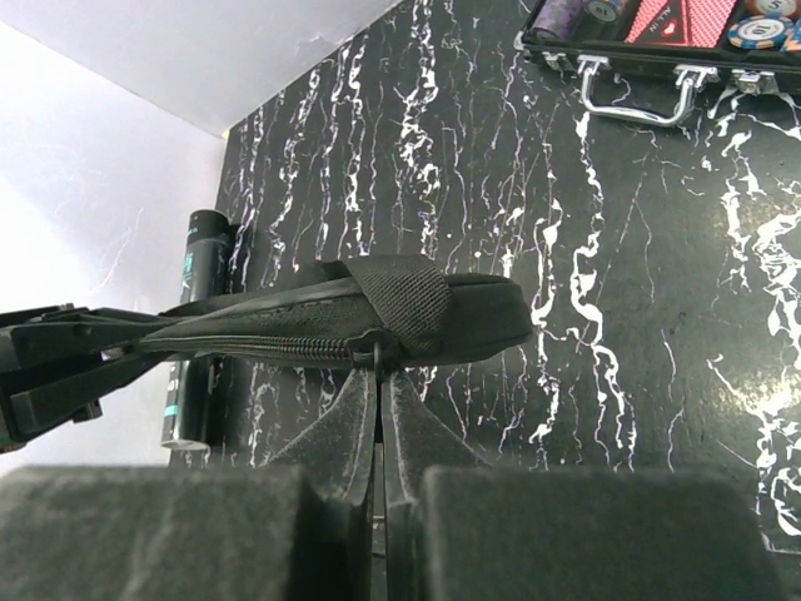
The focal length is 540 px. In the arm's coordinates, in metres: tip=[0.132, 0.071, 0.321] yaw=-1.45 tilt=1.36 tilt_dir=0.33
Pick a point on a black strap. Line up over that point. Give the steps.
Black strap: at (403, 284)
Going straight down, the gripper lands at: (710, 472)
Gap right in the image ~ 0.009 m, ignoring height (the point only appears left of the landing spot because of the viewpoint)
Gap up in the image ~ 0.026 m
Image right, in the arm's axes = (cos(yaw), sin(yaw)) = (cos(-1.45), sin(-1.45)) = (0.121, -0.993)
Image up, in the arm's axes = (-sin(yaw), cos(yaw)) = (0.993, 0.121)
Move = gap right * image right + gap up * image up = 0.009 * (0.121, -0.993) + 0.026 * (0.993, 0.121) = (0.027, -0.006) m
Goal = tip + move = (0.132, 0.071) + (0.027, -0.006) = (0.159, 0.065) m
Distance to move = sqrt(0.027**2 + (-0.006)**2) = 0.028 m
Lined up already (within 0.02 m)? 0.028 >= 0.02, so no
